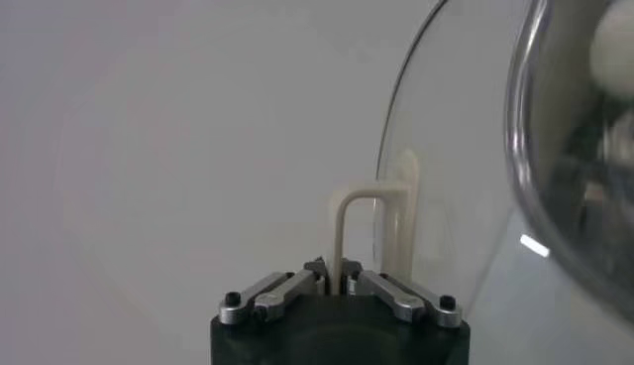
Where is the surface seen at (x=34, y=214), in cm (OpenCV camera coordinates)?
(-47.4, 5.1, 53.8)

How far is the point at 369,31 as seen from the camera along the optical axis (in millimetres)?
444

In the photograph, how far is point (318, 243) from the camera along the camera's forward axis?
1.834ft

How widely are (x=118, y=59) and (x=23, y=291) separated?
1.476 feet

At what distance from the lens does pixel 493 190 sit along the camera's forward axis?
1.700 feet

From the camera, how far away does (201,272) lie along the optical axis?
56.9 centimetres

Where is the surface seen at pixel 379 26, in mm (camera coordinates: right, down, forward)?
(83, -214, 442)

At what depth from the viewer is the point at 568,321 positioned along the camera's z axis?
406 millimetres

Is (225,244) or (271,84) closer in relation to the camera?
(271,84)

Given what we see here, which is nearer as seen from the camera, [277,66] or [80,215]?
[277,66]

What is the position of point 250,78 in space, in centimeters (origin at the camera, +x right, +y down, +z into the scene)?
(-9.9, -15.1, 46.8)

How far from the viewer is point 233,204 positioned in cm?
53.6

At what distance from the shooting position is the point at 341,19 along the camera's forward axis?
1.440 feet

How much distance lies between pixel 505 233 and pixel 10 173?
0.81m

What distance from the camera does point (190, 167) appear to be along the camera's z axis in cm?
51.4

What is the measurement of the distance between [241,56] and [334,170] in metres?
0.21

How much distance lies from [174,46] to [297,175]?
0.25 m

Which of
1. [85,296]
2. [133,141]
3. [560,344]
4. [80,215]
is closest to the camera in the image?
[560,344]

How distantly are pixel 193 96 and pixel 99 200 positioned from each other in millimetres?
242

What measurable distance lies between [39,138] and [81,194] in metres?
0.10

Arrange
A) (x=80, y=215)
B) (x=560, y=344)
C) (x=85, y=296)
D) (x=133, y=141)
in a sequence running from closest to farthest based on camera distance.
(x=560, y=344), (x=133, y=141), (x=80, y=215), (x=85, y=296)

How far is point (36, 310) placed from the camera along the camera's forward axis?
22.88 inches

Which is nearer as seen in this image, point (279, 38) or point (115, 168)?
point (279, 38)
